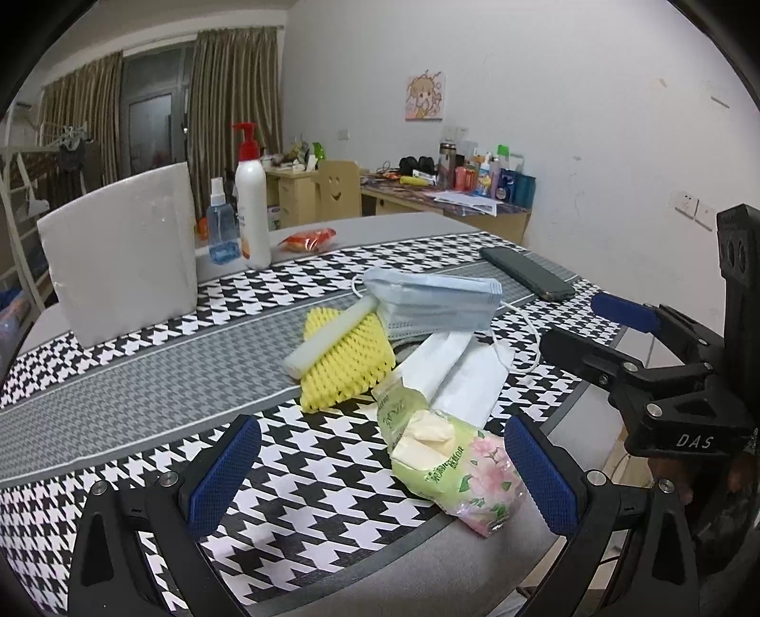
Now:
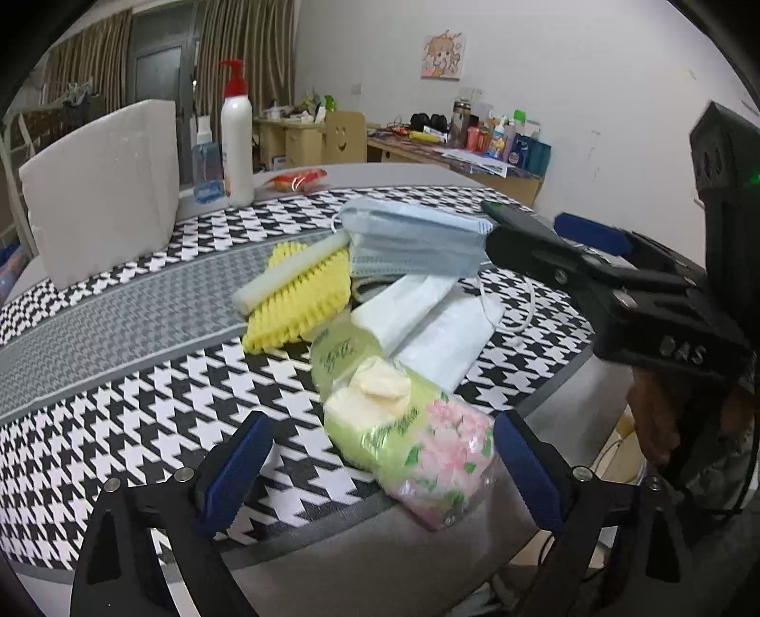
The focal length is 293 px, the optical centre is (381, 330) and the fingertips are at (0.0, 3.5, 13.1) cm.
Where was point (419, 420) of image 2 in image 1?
[465, 455]
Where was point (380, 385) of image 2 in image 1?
[430, 432]
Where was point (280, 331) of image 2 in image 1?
[334, 393]
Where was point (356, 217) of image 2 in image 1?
[389, 289]
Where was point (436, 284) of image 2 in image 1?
[457, 339]
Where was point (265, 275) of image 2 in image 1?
[308, 341]
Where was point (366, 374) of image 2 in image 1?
[418, 424]
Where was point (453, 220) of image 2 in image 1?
[470, 285]
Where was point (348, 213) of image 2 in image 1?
[380, 284]
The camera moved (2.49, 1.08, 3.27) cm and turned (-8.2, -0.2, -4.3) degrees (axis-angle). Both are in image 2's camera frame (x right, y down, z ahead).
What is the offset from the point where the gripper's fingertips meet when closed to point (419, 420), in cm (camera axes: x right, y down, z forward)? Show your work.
Match in image 1: (465, 455)
Lens distortion: too large to triangulate
Depth by eye ≈ 11.2 cm
Right of the camera ≈ 1.5 cm
Down from the camera ≈ 3.6 cm
Offset = (right, down, depth) - fingertips = (1.5, 3.6, 11.2) - (0.0, 3.5, 13.1) = (1.5, 0.1, -1.9) cm
Between the fingers? yes
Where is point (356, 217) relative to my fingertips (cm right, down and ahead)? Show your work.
Match in image 1: (389, 289)
Lens distortion: small
Corrected for the turn = (389, 289) rotated by (8.2, 0.2, 4.3) degrees = (395, 246)
Disparity in x = 395 - 356 = 39 px
Pixels from centre = 395 - 381 = 14 px
Depth = (focal length * move right - pixels from centre * move ahead) / disparity = (293 * 2.49 - 14 * 3.27) / 39 = (729.57 - 45.78) / 39 = 683.79 / 39 = 17.5 cm
Right of the camera ≈ -1.6 cm
Down from the camera ≈ -7.1 cm
Offset = (right, down, depth) - fingertips = (-1.6, -7.1, 17.5) - (0.0, 3.5, 13.1) = (-1.6, -10.6, 4.4) cm
Between the fingers? no
